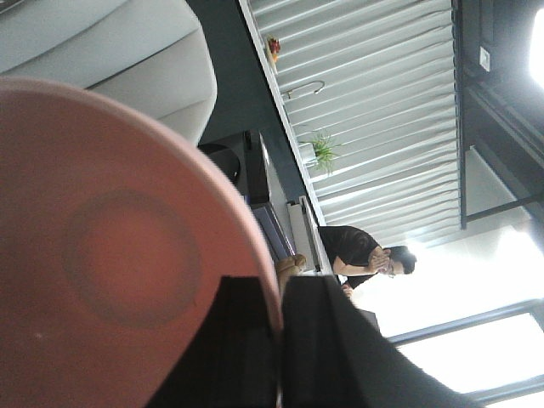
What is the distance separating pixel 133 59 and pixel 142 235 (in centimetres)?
91.1

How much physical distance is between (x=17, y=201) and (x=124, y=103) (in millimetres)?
910

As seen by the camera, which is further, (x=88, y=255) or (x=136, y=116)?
(x=88, y=255)

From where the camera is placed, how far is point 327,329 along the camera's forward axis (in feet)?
0.305

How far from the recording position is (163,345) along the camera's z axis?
163mm

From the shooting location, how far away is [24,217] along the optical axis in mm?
153

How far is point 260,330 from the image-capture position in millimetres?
92

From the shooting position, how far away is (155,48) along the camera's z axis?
978 millimetres

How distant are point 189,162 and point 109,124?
35 mm

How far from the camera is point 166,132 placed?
0.104m

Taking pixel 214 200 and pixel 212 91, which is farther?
pixel 212 91

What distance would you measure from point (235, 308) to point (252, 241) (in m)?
0.016

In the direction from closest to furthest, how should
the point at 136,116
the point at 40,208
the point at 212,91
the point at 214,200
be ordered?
the point at 136,116, the point at 214,200, the point at 40,208, the point at 212,91

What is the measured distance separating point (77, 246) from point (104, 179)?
35mm

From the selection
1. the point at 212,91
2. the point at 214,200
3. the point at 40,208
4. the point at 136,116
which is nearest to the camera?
the point at 136,116

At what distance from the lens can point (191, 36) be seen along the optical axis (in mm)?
1023

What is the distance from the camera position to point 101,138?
0.419 feet

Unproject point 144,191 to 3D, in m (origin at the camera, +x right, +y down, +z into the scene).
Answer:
(-0.045, -0.001, 0.149)

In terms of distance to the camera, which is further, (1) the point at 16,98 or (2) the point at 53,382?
(2) the point at 53,382

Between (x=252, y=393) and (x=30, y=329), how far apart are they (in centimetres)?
12.5

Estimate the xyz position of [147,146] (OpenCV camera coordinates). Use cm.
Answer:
(-3.7, -1.4, 12.8)

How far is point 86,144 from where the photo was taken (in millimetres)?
132

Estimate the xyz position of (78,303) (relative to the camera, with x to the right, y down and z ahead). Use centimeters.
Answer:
(-7.6, 4.3, 16.9)
